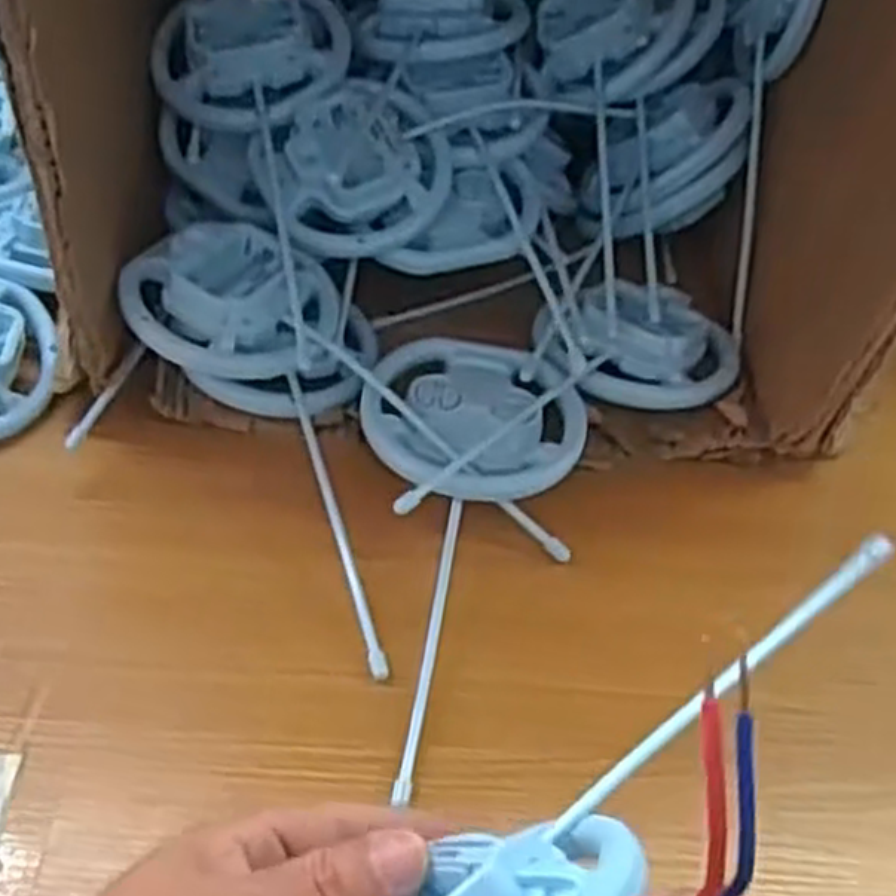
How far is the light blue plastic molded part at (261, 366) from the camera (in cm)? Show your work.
Endpoints: (118, 286), (390, 673)
True size ≈ 21.3 cm
Size in the image = sqrt((390 - 118)^2 + (673 - 286)^2) = 473 px
Focal length ≈ 1130 px
Depth = focal length * true size / size in the image = 1130 * 21.3 / 473 = 50.9 cm
